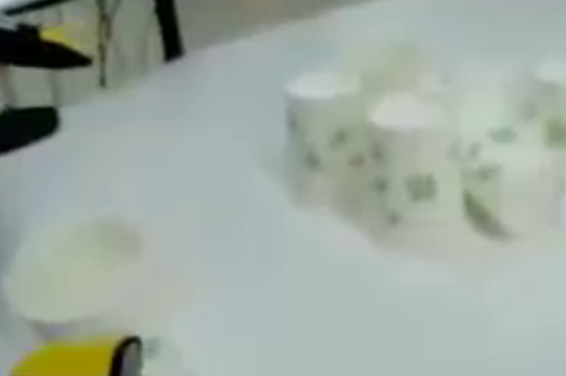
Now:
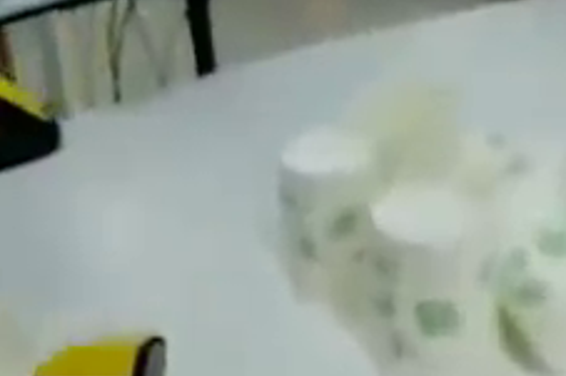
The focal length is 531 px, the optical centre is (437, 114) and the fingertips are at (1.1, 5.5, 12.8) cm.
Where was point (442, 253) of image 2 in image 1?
[425, 137]
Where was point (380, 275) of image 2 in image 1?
[376, 162]
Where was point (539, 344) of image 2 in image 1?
[496, 212]
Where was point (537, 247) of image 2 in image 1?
[489, 139]
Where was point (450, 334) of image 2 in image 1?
[430, 200]
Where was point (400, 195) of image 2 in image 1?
[389, 105]
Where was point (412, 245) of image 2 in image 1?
[403, 131]
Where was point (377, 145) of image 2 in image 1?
[363, 79]
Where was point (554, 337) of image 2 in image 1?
[507, 205]
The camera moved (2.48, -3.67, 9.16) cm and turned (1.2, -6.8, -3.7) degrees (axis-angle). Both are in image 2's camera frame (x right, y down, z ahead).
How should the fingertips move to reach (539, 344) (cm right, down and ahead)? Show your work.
Same point in image 1: (496, 212)
Lens distortion: too large to triangulate
Depth by eye ~ 23.3 cm
Right of the camera ~ 4.9 cm
Down from the camera ~ 11.0 cm
Offset = (right, down, depth) - fingertips = (4.9, 11.0, 23.3) - (1.1, 5.5, 12.8) = (3.8, 5.5, 10.5) cm
Is that point where the fingertips would close? no
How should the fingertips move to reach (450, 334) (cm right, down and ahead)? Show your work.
Same point in image 1: (430, 200)
Lens distortion: too large to triangulate
Depth by eye ~ 21.8 cm
Right of the camera ~ 0.5 cm
Down from the camera ~ 9.6 cm
Offset = (right, down, depth) - fingertips = (0.5, 9.6, 21.8) - (1.1, 5.5, 12.8) = (-0.6, 4.1, 9.0) cm
Is that point where the fingertips would close? no
